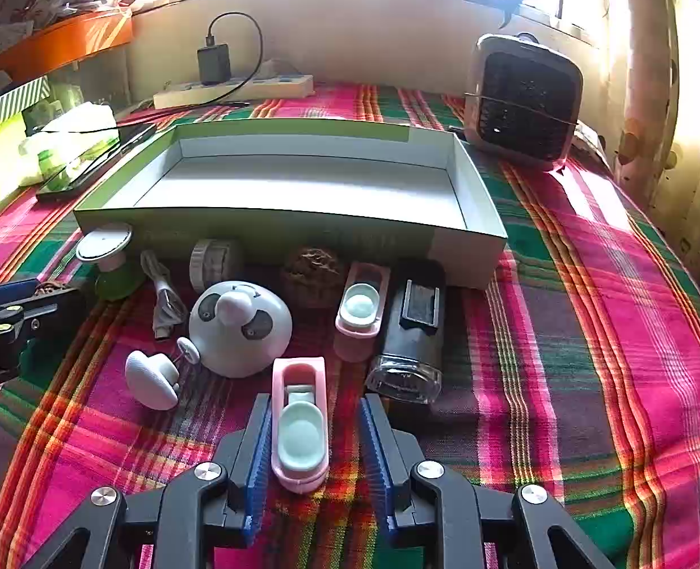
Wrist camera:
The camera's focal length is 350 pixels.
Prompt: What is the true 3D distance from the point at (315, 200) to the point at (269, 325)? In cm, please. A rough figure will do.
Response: approximately 12 centimetres

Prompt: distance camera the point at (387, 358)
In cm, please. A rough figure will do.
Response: approximately 12 centimetres

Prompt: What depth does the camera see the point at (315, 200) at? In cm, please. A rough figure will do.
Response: approximately 23 centimetres

